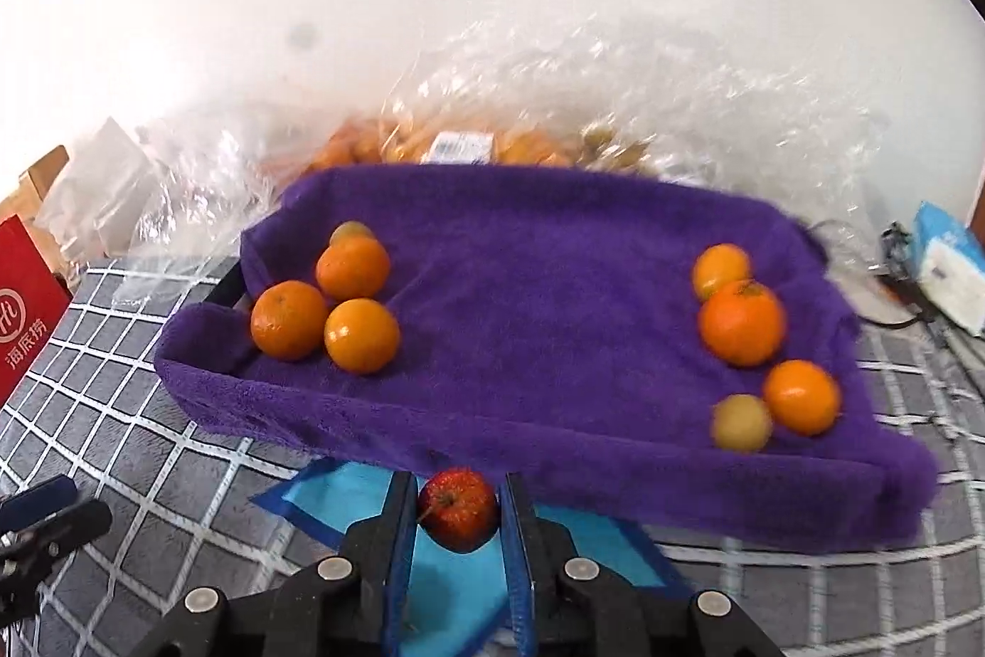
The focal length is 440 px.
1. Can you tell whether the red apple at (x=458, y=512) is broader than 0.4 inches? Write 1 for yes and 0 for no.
1
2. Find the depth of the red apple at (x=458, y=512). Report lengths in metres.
0.109 metres
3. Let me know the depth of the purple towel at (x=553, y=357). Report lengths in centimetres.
19.8 centimetres
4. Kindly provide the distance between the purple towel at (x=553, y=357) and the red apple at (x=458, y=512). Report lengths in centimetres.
10.8 centimetres
